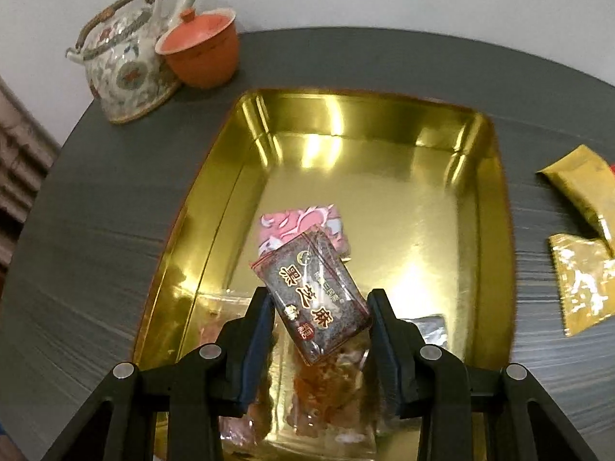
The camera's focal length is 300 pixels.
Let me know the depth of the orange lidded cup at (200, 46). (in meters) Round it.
0.23 m

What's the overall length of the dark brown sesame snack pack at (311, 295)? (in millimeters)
45 mm

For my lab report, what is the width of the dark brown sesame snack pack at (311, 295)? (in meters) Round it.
0.03 m

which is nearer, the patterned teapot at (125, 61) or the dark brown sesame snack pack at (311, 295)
the dark brown sesame snack pack

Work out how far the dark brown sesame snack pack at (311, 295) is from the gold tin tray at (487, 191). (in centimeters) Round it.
13 cm

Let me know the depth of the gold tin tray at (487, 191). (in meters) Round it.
0.17 m

